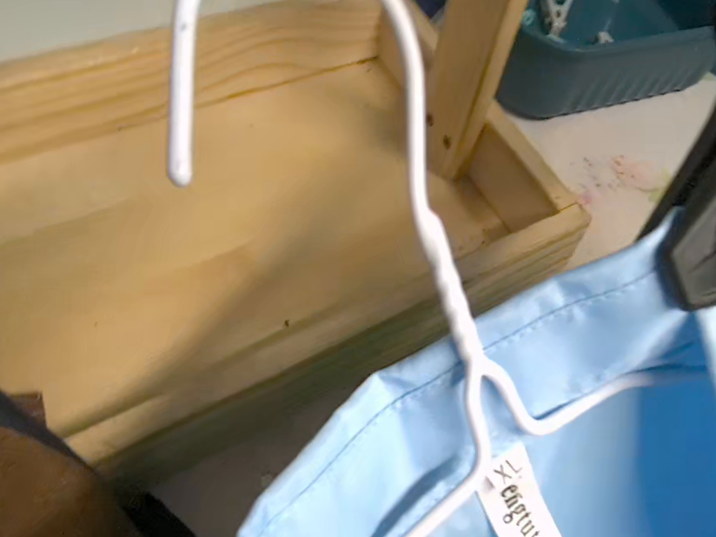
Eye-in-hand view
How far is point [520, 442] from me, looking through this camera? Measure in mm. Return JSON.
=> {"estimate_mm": 156}
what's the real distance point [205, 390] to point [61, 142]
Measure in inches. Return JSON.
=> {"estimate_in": 8.3}
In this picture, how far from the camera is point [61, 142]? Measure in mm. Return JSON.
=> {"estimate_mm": 405}
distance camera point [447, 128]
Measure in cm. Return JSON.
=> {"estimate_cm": 41.7}
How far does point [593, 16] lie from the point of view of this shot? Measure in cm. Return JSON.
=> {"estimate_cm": 58.9}
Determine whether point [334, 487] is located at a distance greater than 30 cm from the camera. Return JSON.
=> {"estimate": false}
